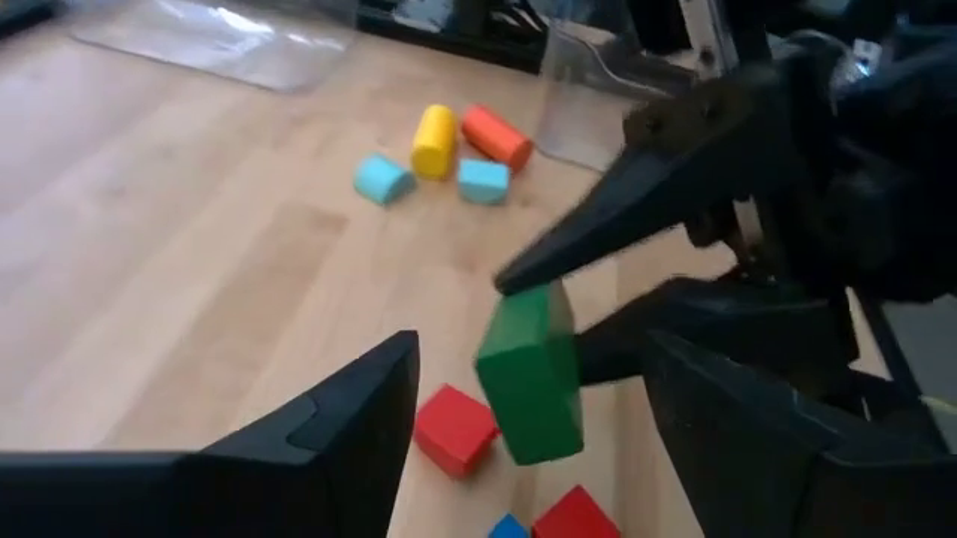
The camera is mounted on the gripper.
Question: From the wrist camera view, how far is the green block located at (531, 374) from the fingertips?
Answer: Roughly 0.7 inches

